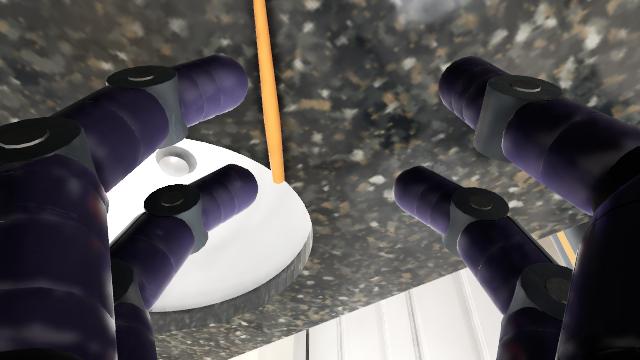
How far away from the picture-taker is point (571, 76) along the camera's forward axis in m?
0.265

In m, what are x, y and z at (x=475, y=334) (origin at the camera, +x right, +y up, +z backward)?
(0.478, -0.475, -1.240)

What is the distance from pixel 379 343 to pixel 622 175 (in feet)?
4.914

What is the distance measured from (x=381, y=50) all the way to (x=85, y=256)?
8.83 inches

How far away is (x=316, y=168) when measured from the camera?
0.326 metres

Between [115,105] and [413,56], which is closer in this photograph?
[115,105]

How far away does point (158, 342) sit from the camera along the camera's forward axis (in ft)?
1.905

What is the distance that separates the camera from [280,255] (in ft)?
1.694

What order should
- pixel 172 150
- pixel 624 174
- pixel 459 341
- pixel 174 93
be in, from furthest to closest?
pixel 459 341
pixel 172 150
pixel 174 93
pixel 624 174

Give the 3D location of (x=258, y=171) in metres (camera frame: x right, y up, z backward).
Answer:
(-0.081, 0.011, -0.531)

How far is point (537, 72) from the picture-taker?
10.36 inches

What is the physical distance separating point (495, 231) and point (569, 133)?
44 millimetres

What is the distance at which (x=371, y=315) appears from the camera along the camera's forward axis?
5.040ft

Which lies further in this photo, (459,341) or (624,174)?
(459,341)

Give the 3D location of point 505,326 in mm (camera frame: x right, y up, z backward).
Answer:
(49, -39, -106)

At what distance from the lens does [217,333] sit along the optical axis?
0.559 m

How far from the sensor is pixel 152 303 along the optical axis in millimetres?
119

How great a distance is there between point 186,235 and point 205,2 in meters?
0.154

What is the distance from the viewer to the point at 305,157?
0.317 m

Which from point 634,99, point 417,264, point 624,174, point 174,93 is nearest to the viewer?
point 624,174

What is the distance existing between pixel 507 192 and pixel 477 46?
0.494ft

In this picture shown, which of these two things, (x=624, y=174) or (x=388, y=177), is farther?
(x=388, y=177)

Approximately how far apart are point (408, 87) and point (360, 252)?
7.84 inches
